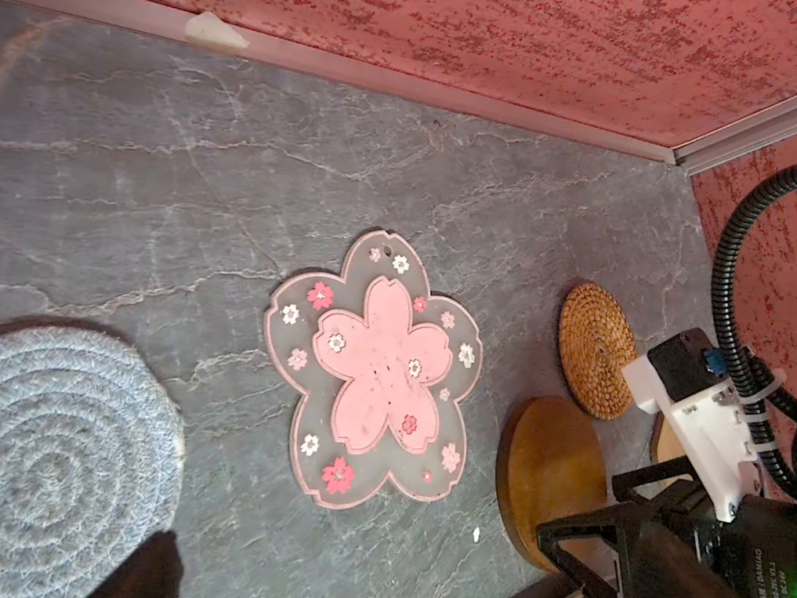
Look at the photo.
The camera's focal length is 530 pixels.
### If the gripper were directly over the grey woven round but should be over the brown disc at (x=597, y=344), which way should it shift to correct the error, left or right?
Right

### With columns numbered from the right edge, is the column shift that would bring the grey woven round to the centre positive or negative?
Negative

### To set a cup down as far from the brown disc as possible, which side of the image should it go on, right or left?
Left

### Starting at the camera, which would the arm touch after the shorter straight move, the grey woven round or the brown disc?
The grey woven round

